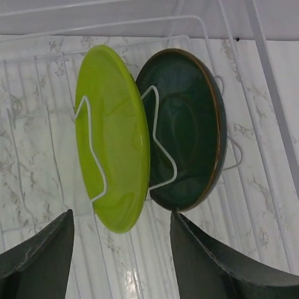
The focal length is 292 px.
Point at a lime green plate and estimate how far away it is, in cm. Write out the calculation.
Position in the image: (112, 142)
Edges: (105, 46), (120, 233)
Size in the image = sqrt((120 - 105)^2 + (233 - 46)^2) = 188 px
Actual size ≈ 13.8 cm
Distance = focal length * actual size / size in the image = 292 * 13.8 / 188 = 21.4 cm
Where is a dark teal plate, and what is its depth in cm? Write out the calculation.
Position in the image: (186, 134)
Edges: (175, 48), (194, 206)
Size in the image = sqrt((194 - 175)^2 + (206 - 48)^2) = 159 px
Actual size ≈ 12.6 cm
Distance = focal length * actual size / size in the image = 292 * 12.6 / 159 = 23.1 cm
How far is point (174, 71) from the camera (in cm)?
23.4
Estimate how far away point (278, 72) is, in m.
0.355
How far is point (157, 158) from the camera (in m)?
0.260
